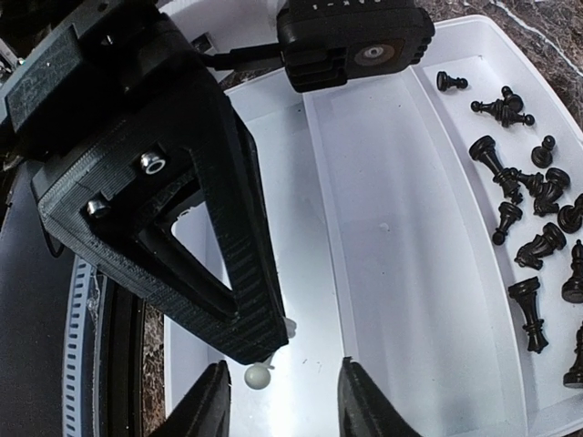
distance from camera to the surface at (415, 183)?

about 18.7 centimetres

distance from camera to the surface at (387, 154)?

about 20.3 centimetres

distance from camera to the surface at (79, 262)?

about 29.4 centimetres

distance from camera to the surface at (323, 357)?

about 16.7 centimetres

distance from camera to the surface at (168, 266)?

about 9.2 centimetres

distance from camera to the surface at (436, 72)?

about 21.3 centimetres

